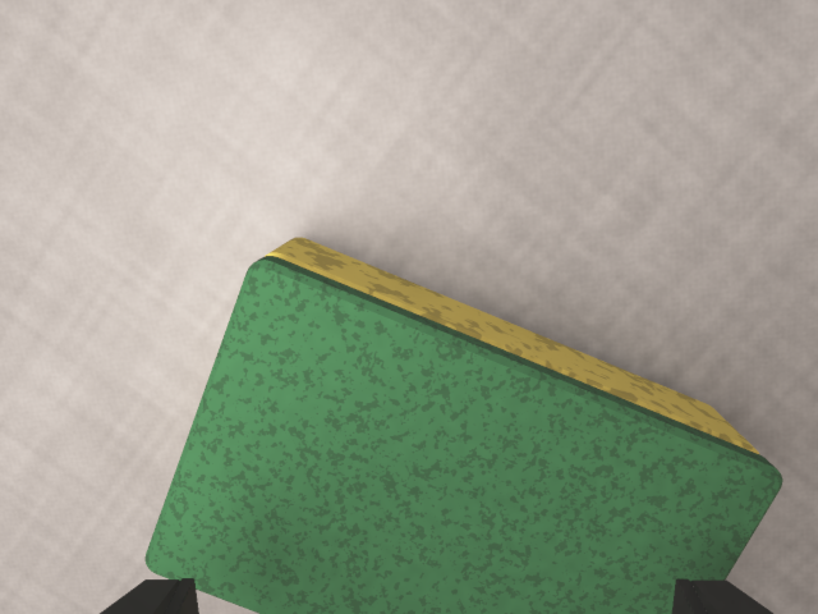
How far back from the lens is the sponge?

Roughly 10.3cm.

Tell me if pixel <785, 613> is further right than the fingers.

Yes

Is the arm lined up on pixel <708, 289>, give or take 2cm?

No

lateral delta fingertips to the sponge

Close to 0.1cm to the right.

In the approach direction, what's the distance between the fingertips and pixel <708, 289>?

About 4.4cm along the axis.

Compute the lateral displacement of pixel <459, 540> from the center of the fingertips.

Roughly 0.4cm to the right.

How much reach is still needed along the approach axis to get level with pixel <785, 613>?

3.9cm along the approach axis.

